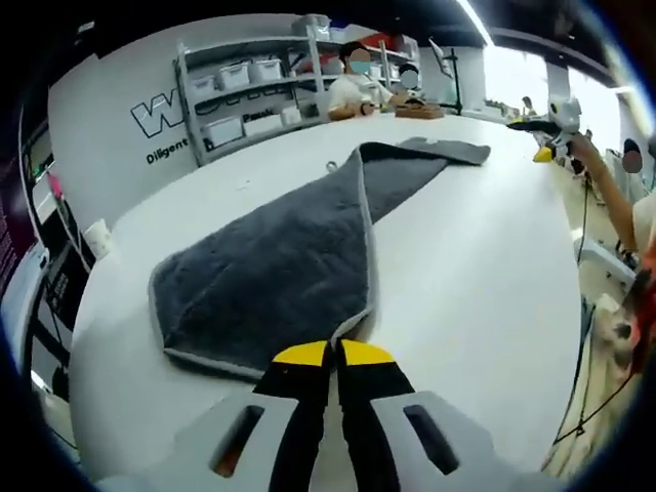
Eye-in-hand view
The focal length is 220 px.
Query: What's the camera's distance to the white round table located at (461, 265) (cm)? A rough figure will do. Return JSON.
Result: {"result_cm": 17}
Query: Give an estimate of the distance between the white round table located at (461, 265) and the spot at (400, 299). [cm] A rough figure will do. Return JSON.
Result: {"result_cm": 7}
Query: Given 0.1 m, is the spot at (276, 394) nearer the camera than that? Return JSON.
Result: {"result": true}
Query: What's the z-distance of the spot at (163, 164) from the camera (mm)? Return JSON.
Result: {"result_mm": 1769}
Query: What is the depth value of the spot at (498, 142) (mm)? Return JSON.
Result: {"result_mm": 563}
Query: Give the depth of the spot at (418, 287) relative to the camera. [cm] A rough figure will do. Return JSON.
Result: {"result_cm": 16}
